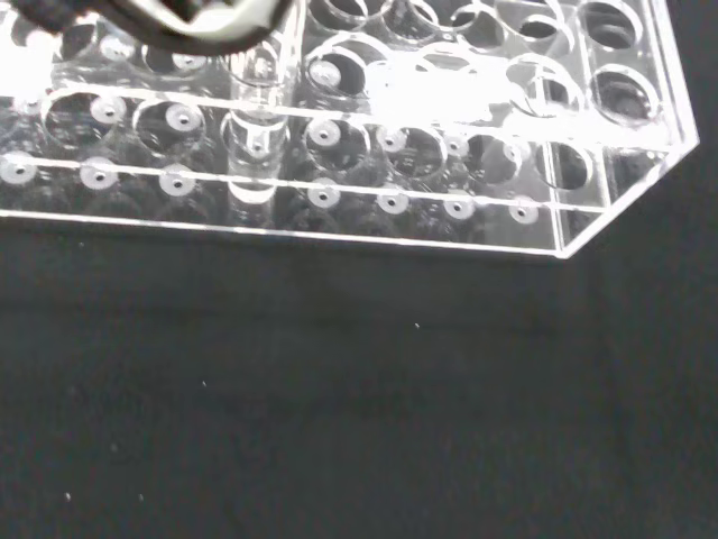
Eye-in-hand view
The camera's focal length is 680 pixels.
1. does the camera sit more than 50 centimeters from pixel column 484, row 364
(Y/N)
N
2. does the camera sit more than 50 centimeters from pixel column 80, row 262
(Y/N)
N
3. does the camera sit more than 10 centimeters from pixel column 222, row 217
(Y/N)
Y
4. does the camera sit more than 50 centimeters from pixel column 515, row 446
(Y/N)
N
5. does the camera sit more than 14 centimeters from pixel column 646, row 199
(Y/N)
Y
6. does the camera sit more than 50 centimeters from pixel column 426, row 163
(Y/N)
N
